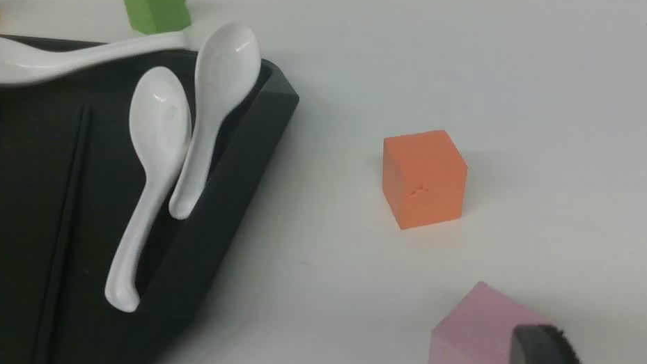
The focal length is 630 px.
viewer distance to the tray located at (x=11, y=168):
37.3 cm
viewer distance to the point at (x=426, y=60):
44.1 cm
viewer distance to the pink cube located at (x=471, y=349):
22.2 cm
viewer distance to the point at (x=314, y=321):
27.7 cm
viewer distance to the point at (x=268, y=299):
28.8 cm
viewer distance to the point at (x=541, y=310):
27.2 cm
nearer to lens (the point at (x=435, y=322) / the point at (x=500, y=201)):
The point at (x=435, y=322)
